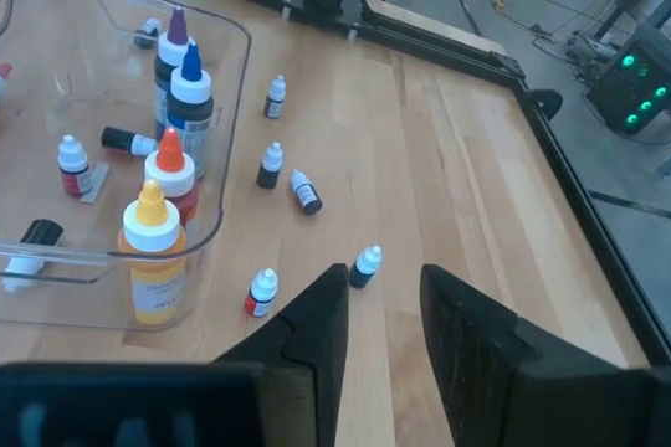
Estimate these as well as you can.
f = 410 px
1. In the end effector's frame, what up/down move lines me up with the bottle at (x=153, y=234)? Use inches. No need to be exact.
down 1 inch
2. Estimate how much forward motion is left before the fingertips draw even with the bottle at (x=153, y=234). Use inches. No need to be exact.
4 inches
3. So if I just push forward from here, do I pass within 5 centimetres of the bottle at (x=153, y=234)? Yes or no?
no
